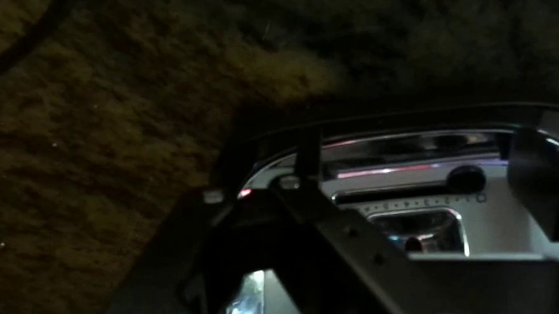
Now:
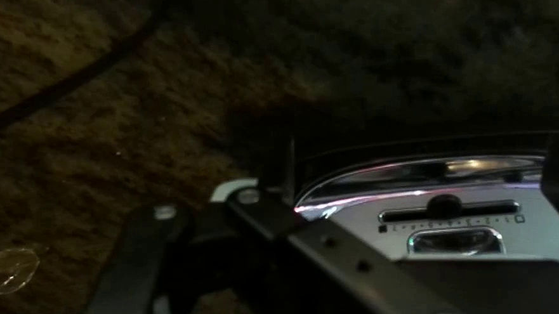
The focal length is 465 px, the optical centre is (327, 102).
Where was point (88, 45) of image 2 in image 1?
[0, 30]
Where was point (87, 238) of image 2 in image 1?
[39, 234]
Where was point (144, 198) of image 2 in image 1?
[91, 190]
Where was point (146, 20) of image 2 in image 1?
[58, 0]
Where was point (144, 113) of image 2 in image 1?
[74, 101]
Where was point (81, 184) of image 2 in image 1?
[22, 179]
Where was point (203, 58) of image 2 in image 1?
[127, 39]
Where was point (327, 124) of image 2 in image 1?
[270, 106]
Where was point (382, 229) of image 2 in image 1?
hidden
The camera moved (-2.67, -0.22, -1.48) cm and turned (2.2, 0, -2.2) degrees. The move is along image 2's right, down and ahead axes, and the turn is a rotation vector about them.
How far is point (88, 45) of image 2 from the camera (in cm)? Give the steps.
Match in image 1: (0, 30)
Lens distortion: small
Corrected for the turn = (0, 30) rotated by (-2.2, 0, 2.2) degrees = (5, 36)
Disparity in x = 5 - 88 = -83 px
Pixels from centre = 5 - 327 = -322 px
Depth = (focal length × move right - pixels from centre × move ahead) / disparity = (465 × (-2.67) - (-322) × (-1.48)) / (-83) = (-1241.55 - 476.56) / (-83) = -1718.11 / (-83) = 20.7 cm
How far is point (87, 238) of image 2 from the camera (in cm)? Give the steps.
Match in image 1: (39, 234)
Lens distortion: small
Corrected for the turn = (39, 234) rotated by (-2.2, 0, 2.2) degrees = (30, 242)
Disparity in x = 30 - 87 = -57 px
Pixels from centre = 30 - 327 = -297 px
Depth = (focal length × move right - pixels from centre × move ahead) / disparity = (465 × (-2.67) - (-297) × (-1.48)) / (-57) = (-1241.55 - 439.56) / (-57) = -1681.11 / (-57) = 29.5 cm
